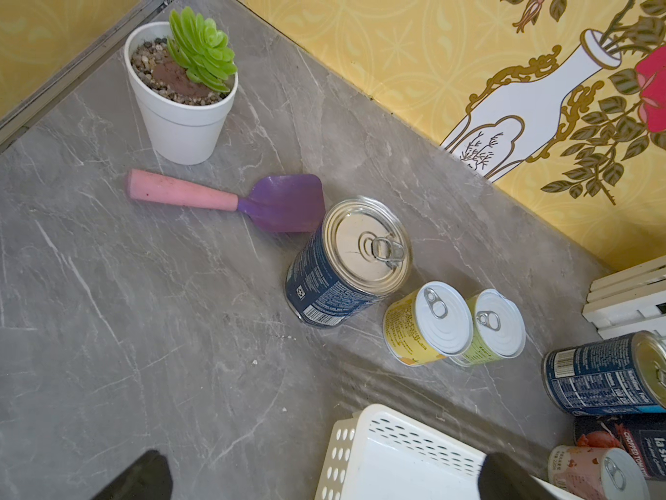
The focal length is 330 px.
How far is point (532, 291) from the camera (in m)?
0.514
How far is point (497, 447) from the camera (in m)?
0.389
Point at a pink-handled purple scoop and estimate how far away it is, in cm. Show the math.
Location: (282, 204)
Edges: (134, 199), (324, 204)
Span in pixels = √((324 − 134)² + (204 − 199)²) = 190 px
Real span ≈ 19.4 cm
Distance from the camera = focal length × real span ÷ span in pixels = 330 × 19.4 ÷ 190 = 33.7 cm
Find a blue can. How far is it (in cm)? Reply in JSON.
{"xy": [617, 375], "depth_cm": 37.5}
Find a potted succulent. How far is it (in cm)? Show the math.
Location: (181, 68)
Edges: (138, 103), (236, 69)
Span in pixels = √((236 − 138)² + (103 − 69)²) = 104 px
Real span ≈ 8.9 cm
Distance from the camera = focal length × real span ÷ span in pixels = 330 × 8.9 ÷ 104 = 28.2 cm
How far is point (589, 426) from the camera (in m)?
0.429
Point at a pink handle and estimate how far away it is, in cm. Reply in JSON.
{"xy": [156, 188], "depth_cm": 30.1}
